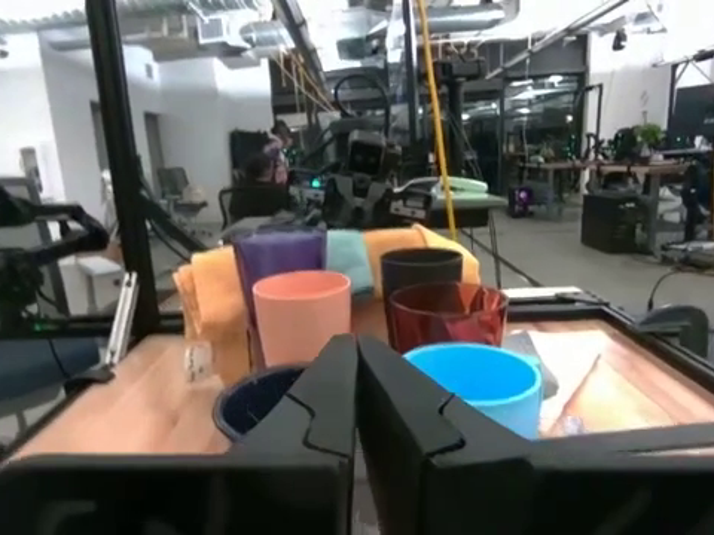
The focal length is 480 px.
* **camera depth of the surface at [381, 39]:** 549.8 cm
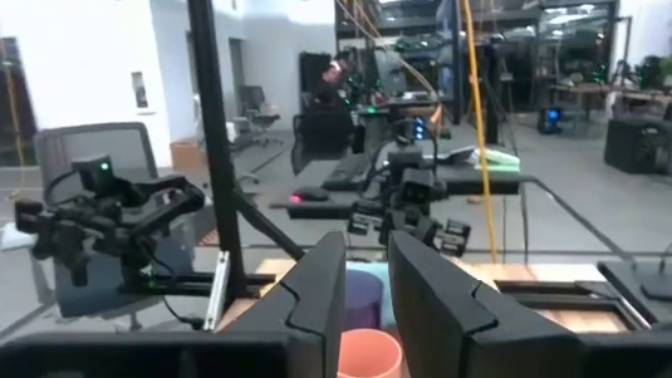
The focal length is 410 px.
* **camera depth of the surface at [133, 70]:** 499.7 cm
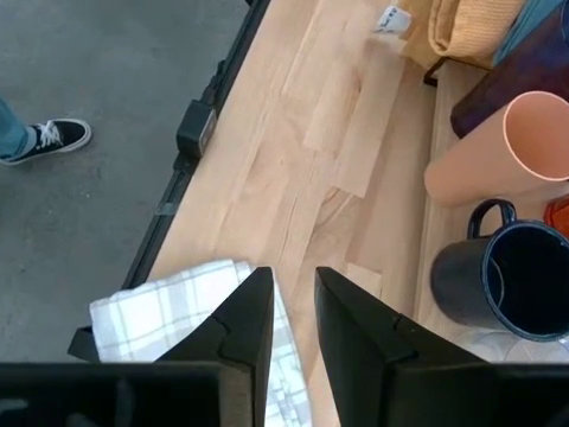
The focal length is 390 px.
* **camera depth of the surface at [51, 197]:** 118.0 cm
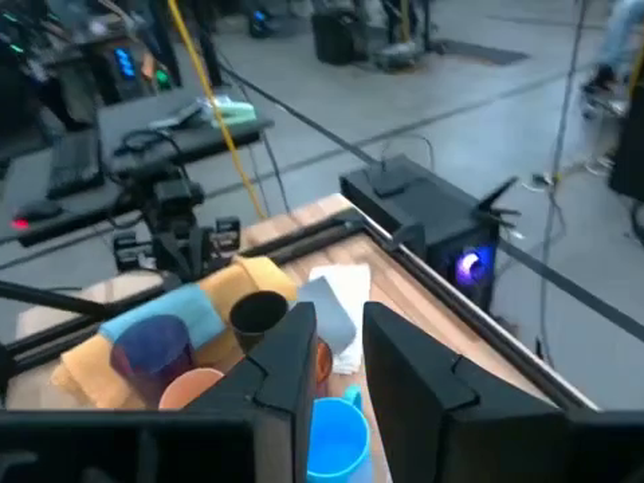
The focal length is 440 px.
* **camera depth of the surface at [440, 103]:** 407.0 cm
